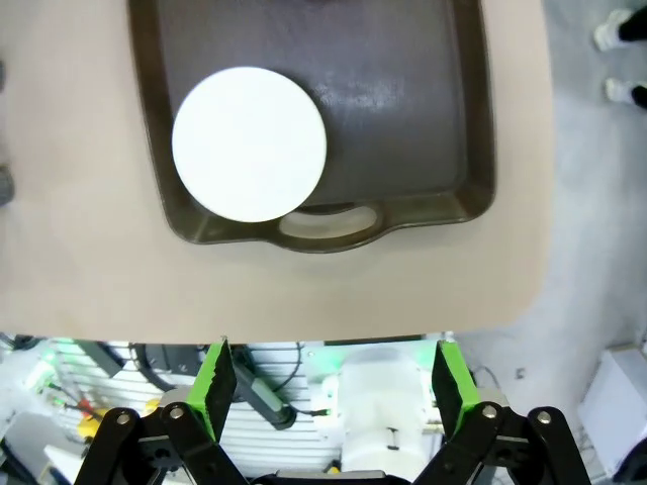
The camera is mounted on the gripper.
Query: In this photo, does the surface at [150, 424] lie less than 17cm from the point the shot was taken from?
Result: yes
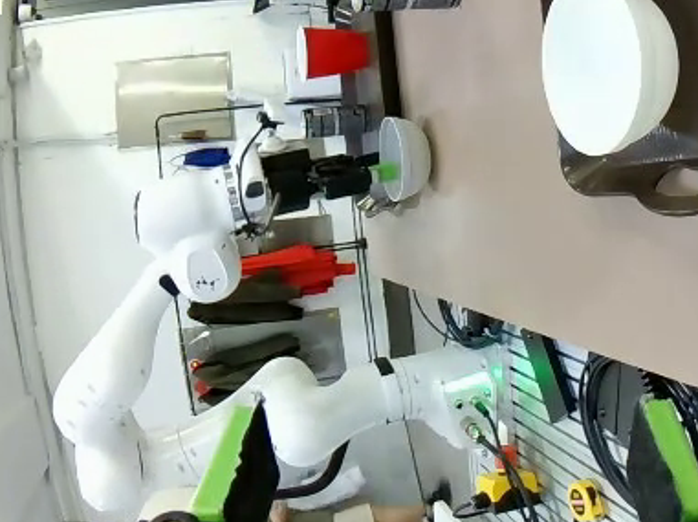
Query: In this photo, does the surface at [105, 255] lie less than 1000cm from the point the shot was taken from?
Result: yes
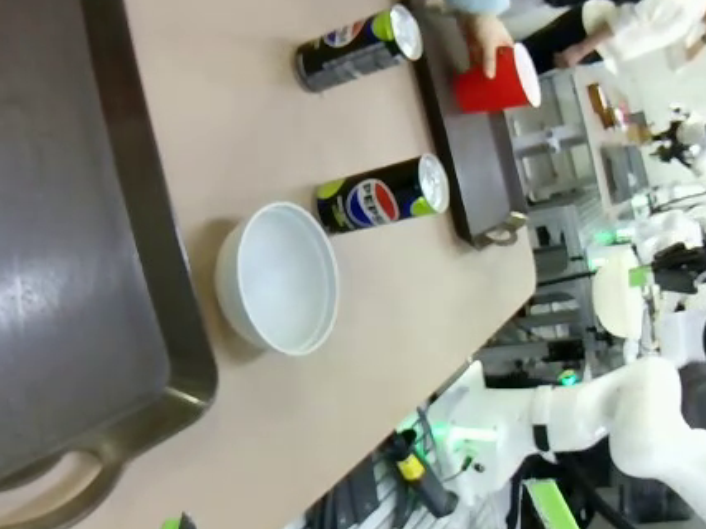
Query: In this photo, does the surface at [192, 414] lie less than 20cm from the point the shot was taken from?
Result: no
